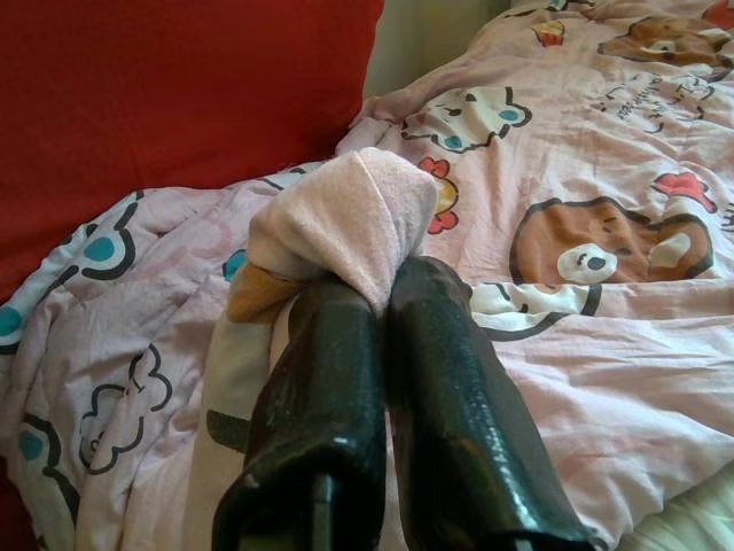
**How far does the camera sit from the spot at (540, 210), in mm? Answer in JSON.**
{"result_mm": 547}

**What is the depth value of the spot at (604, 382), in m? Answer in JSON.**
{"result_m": 0.352}

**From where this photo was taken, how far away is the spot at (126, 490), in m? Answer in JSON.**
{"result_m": 0.382}

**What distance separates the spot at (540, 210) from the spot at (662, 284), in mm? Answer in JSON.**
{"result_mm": 167}

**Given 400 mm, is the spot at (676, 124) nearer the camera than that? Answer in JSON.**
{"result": false}

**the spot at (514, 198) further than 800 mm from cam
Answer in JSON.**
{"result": false}

